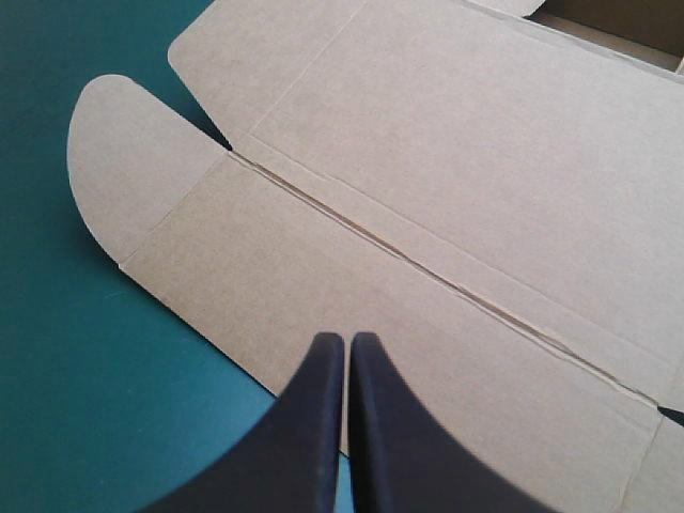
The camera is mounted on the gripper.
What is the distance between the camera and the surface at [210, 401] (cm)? 26.7
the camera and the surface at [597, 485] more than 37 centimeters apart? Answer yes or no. No
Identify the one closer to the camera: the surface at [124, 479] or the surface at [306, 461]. surface at [306, 461]
